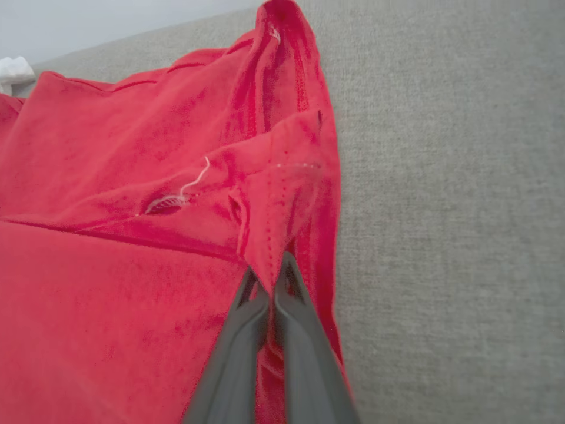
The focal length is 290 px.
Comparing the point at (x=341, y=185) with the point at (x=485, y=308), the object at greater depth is the point at (x=341, y=185).
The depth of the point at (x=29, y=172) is 6.6 inches.
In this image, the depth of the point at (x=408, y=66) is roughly 6.5 inches.
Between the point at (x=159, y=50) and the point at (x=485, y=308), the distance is 10.1 inches.
